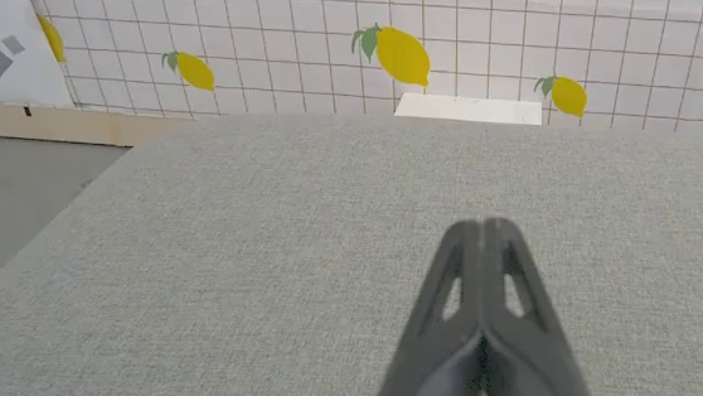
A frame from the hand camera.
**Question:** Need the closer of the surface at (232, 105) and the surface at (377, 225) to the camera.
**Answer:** The surface at (377, 225)

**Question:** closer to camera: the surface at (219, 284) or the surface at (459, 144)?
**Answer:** The surface at (219, 284)

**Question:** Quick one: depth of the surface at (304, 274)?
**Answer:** About 32 centimeters

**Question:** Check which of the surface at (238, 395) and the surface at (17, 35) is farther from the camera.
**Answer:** The surface at (17, 35)

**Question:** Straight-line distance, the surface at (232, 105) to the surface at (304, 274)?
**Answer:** About 80 centimeters

